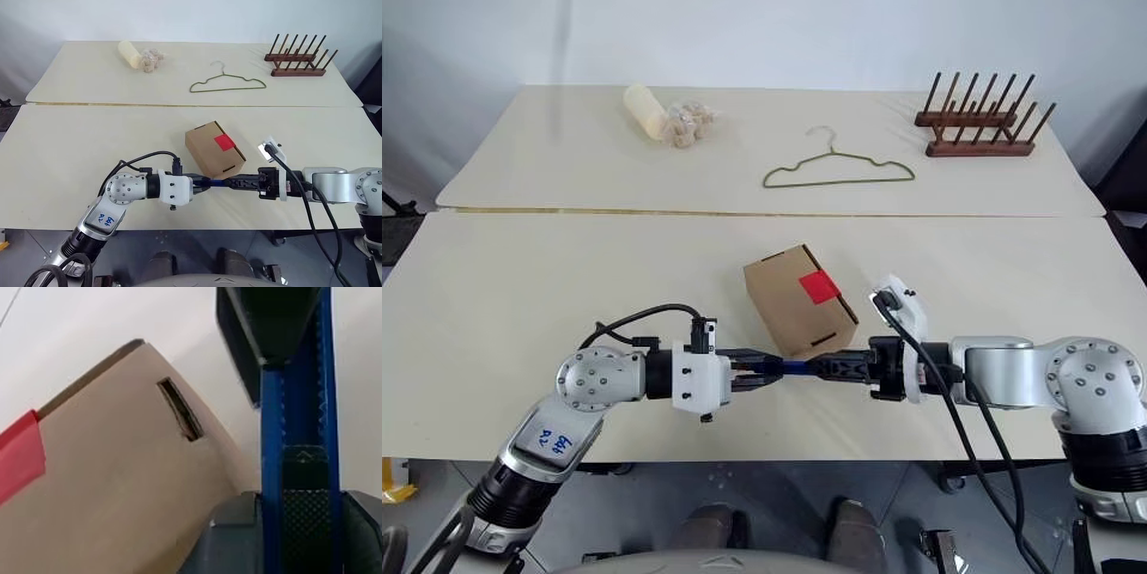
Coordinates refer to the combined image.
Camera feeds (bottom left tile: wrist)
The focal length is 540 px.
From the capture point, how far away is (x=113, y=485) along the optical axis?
0.456 ft

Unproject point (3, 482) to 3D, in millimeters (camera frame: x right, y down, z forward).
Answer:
(-59, 17, 177)

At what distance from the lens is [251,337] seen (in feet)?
0.337

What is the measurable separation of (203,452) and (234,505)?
37 mm

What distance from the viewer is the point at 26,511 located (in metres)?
0.157

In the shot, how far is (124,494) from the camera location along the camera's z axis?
133 millimetres

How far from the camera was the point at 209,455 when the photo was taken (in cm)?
12.5

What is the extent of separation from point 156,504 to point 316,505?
4.4 cm

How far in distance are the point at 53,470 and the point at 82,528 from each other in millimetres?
34

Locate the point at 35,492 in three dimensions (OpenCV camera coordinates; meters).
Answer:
(-0.045, 0.018, 0.161)

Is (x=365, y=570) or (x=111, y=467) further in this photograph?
(x=111, y=467)

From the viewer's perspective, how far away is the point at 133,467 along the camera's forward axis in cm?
13.9

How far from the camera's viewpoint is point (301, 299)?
0.099m

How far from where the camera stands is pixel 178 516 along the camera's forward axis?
11.8 centimetres

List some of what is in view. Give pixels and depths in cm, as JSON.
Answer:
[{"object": "cutter", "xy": [301, 439], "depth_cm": 10.2}]

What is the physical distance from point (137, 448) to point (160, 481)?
0.72 inches
